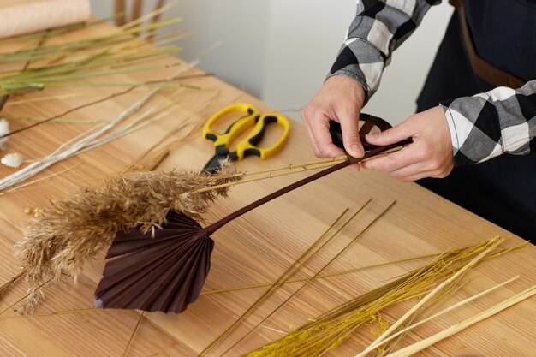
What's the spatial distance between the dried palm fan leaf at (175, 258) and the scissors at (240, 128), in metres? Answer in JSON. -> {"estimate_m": 0.34}
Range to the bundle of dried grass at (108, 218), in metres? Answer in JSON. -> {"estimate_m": 0.97}
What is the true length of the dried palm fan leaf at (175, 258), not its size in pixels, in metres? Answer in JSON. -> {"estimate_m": 0.38}
